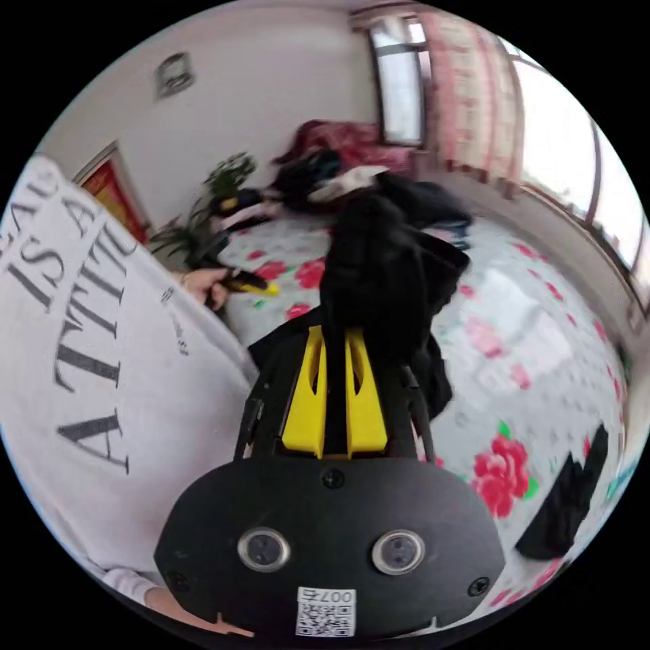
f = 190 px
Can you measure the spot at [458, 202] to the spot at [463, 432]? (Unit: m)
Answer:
0.774
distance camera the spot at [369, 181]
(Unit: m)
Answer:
0.710
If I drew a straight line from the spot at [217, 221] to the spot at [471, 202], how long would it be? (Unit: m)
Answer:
2.025
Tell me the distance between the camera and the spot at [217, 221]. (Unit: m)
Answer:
0.864
